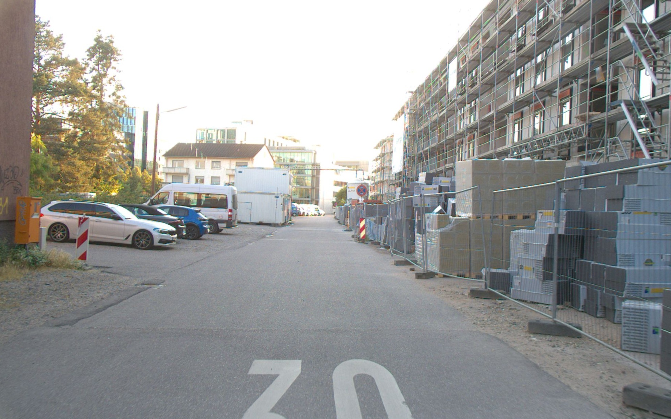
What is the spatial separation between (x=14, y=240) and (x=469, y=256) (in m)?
10.6

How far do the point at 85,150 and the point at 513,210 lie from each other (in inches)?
1976

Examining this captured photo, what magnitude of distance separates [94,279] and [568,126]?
16953 millimetres

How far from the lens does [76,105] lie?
194ft

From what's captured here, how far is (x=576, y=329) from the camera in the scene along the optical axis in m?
7.68

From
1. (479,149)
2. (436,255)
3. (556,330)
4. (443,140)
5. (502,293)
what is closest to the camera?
(556,330)

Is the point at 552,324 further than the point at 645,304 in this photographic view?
Yes

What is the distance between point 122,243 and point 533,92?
17.7 m

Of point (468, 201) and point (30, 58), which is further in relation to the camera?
point (468, 201)

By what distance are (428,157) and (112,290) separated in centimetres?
4643

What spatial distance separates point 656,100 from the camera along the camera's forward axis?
15888 mm

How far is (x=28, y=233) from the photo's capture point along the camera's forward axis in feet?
41.9

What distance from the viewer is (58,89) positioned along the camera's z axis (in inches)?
2115

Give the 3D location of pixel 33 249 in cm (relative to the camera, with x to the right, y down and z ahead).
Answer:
(-651, 83, 1286)

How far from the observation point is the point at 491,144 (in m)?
33.6

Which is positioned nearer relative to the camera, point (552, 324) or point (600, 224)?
point (552, 324)

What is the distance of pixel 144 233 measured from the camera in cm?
2101

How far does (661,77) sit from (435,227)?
21.4 feet

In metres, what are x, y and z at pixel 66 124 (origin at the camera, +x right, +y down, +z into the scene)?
(-25.84, -7.76, 57.02)

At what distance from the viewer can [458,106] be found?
1636 inches

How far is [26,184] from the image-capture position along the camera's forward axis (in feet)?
43.9

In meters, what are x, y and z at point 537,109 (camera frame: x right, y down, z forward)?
(9.50, -4.50, 27.69)

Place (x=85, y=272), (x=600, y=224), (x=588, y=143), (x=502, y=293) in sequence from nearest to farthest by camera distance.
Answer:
1. (x=600, y=224)
2. (x=502, y=293)
3. (x=85, y=272)
4. (x=588, y=143)
